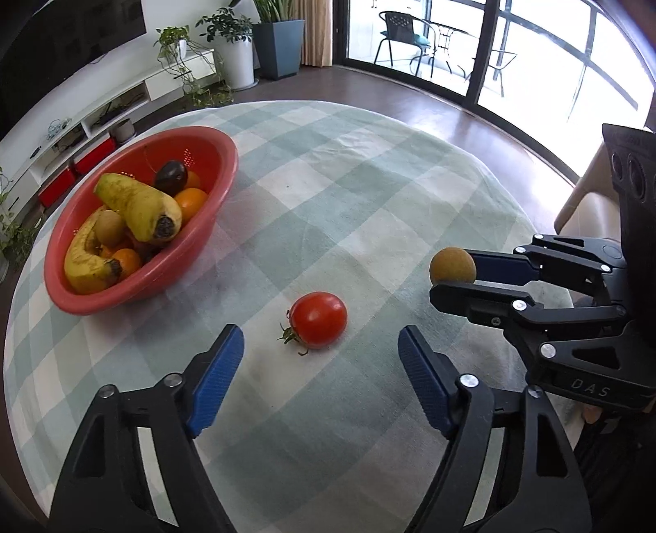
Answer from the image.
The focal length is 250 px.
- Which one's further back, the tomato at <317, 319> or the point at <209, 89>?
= point at <209, 89>
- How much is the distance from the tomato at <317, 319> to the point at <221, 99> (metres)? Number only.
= 2.03
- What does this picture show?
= It shows robot-style grippers over a cloth-covered table that holds fruit in a bowl and a tomato, in a living room.
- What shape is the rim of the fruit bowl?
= Round
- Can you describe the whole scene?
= A table with a checked cloth stands in a bright living room, with a bowl of fruit and a tomato on it. Black gripper jaws with blue pads reach in from the bottom, and another black gripper on the right holds a small round brownish-yellow item. Behind the table are a white TV cabinet, potted plants and glass doors leading to an area with a chair.
